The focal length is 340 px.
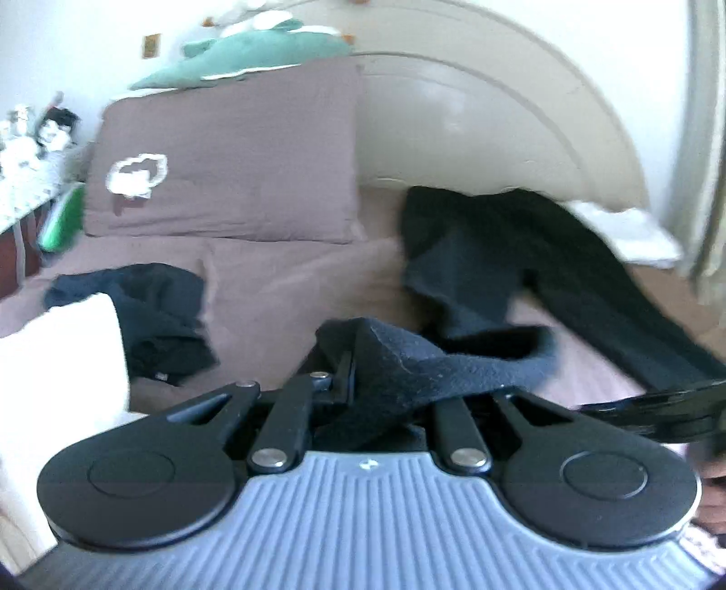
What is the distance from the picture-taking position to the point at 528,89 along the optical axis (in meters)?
0.593

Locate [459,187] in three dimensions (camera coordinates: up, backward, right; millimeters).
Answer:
(293, -776, 231)

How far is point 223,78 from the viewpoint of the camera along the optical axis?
1.521 feet

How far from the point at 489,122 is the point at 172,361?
773mm

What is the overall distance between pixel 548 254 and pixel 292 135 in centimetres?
48.9

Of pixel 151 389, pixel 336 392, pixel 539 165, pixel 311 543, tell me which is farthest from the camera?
pixel 539 165

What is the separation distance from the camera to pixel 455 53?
1.833ft

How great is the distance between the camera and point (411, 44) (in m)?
0.554

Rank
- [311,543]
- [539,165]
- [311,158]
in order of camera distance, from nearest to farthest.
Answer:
1. [311,543]
2. [311,158]
3. [539,165]

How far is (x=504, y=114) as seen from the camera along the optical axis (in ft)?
2.113

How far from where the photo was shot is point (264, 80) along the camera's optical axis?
471 mm

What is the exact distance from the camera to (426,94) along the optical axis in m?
0.632

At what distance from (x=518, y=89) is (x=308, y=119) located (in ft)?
1.616

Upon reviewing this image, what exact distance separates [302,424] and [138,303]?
324mm

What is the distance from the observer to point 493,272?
1.580ft

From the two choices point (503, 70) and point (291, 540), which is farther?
point (503, 70)

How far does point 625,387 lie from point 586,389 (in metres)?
0.076

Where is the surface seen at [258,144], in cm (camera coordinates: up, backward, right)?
(26.5, -49.0, -17.6)

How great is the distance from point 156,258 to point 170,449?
49.5 centimetres

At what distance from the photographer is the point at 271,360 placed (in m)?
0.359

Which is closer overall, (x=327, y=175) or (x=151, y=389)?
(x=151, y=389)

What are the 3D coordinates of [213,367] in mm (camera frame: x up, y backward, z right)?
(-69, -345, -169)
